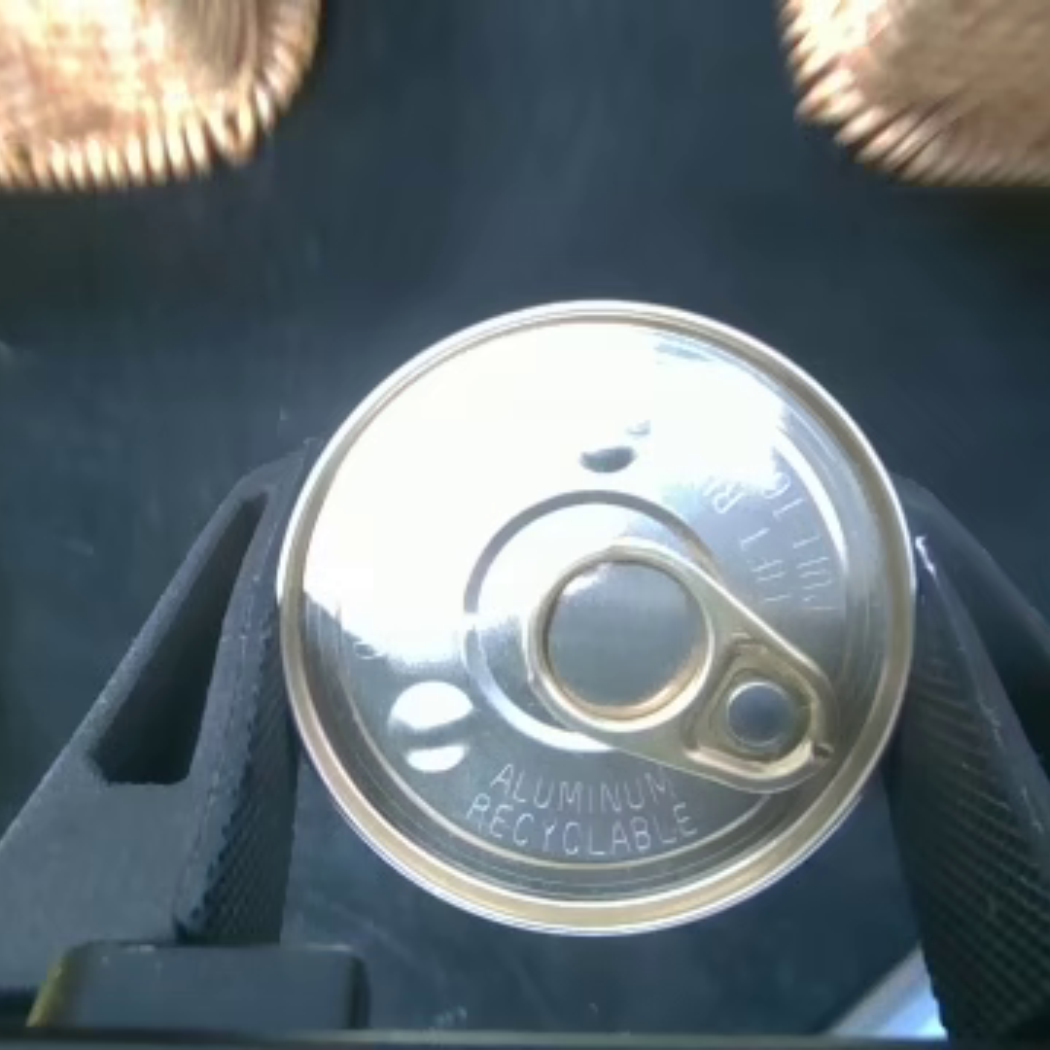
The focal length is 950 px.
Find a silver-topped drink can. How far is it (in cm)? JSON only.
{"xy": [587, 611], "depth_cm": 10.3}
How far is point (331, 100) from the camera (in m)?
0.142
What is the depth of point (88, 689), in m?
0.151
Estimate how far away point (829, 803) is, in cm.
10.3
